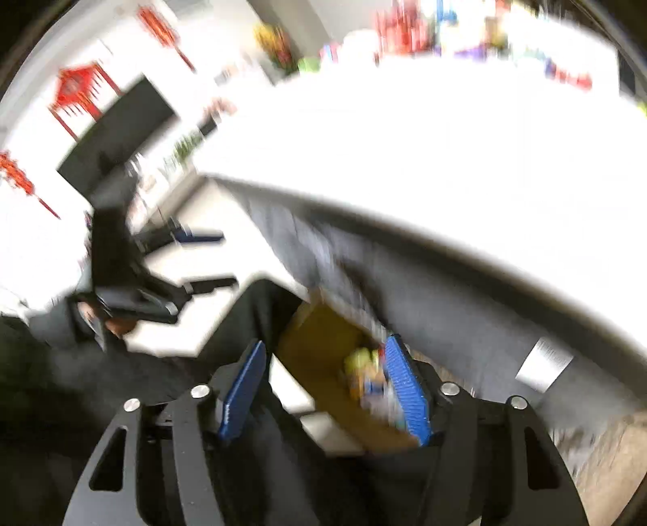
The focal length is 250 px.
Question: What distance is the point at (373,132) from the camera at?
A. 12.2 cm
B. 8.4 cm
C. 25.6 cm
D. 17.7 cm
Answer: D. 17.7 cm

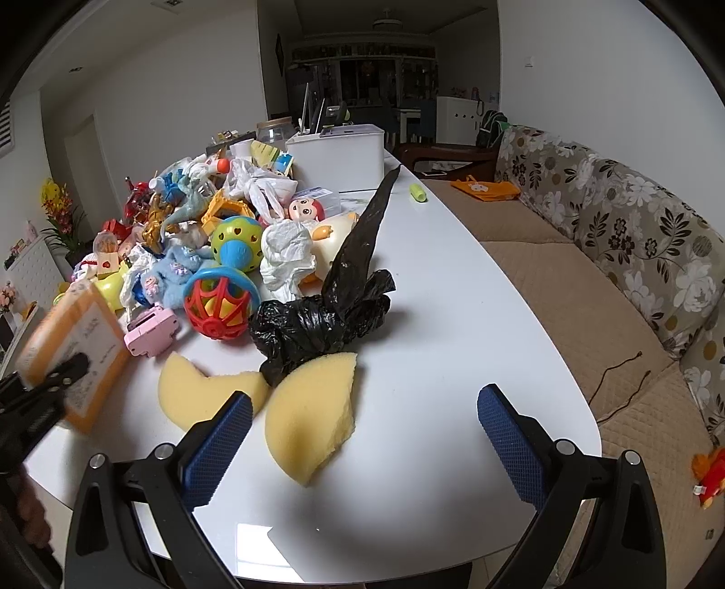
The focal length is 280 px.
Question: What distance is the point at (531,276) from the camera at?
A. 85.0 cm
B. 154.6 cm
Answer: A. 85.0 cm

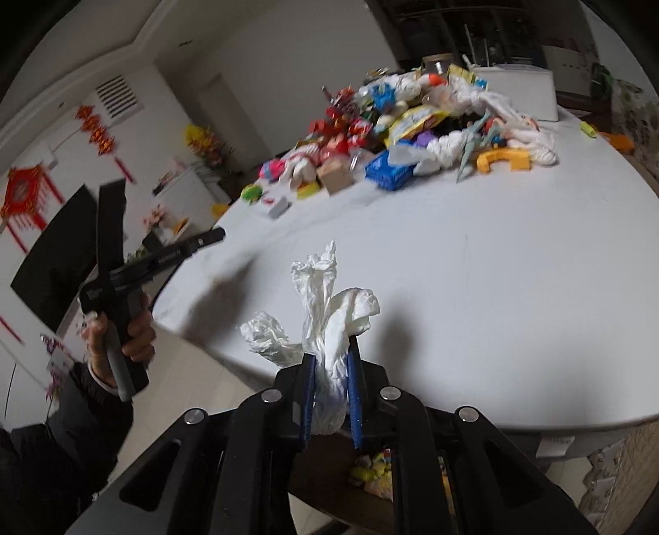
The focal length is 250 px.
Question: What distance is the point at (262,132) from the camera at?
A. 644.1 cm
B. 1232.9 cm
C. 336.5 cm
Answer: C. 336.5 cm

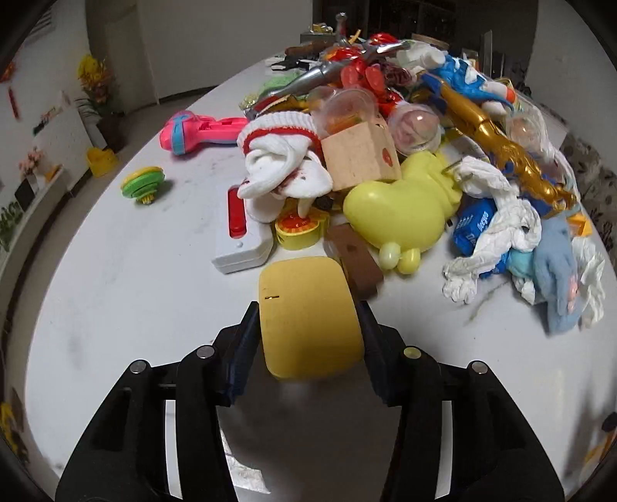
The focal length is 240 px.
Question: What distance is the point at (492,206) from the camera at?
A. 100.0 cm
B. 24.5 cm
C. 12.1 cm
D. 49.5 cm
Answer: C. 12.1 cm

